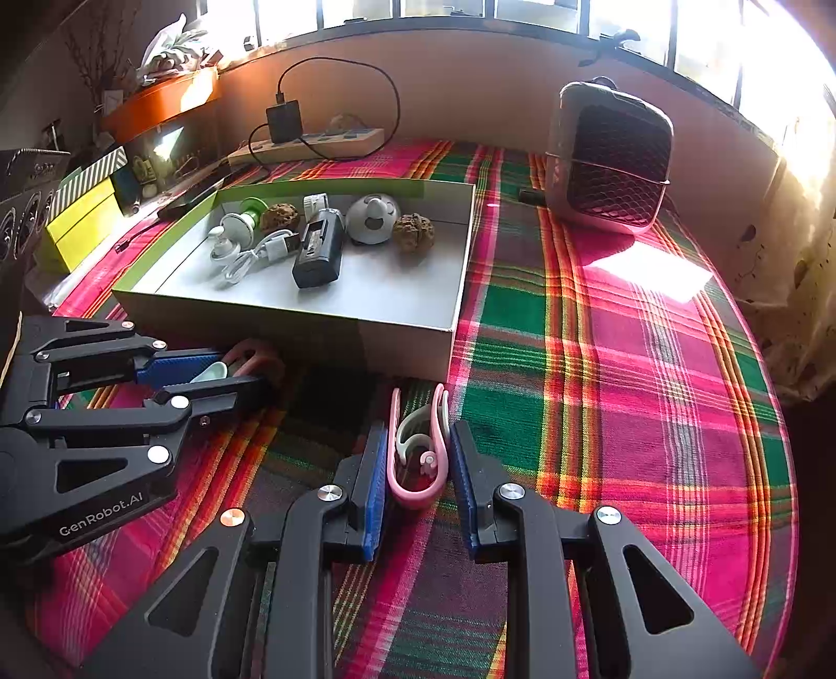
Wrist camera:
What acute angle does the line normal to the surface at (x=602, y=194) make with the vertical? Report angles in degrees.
86
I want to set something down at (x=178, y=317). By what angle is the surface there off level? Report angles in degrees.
90
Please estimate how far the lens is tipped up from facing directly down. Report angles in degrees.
41
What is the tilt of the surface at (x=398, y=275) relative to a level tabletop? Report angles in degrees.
1
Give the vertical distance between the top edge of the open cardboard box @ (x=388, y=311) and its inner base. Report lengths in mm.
34
